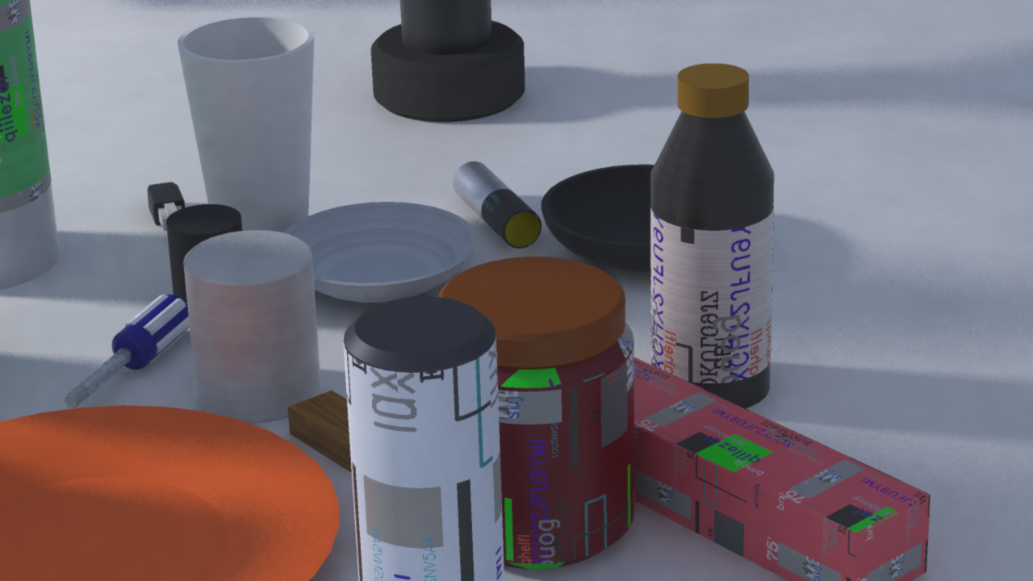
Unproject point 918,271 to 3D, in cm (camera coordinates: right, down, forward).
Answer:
(19.6, -0.9, 118.7)

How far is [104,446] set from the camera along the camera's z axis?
3.383 ft

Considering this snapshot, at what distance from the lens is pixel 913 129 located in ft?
4.433

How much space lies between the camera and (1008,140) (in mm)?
1334

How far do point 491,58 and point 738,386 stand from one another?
37.3cm

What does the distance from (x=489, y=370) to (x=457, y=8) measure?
1.822 feet

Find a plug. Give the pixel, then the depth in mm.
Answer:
[164,202], 1256 mm

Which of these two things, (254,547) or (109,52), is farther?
(109,52)

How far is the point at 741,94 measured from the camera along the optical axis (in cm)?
101.6

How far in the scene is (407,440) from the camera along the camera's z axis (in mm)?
839

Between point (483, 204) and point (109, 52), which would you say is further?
point (109, 52)

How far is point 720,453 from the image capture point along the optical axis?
3.148ft

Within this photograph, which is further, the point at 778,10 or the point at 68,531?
the point at 778,10

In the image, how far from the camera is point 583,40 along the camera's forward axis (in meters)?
1.495

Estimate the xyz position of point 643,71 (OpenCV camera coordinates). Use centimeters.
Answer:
(7.5, -13.0, 144.4)

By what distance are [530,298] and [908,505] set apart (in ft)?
0.534

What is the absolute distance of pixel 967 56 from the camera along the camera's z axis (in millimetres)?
1453

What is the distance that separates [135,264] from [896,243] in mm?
380

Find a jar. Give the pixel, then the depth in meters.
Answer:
[558, 405], 0.917 meters
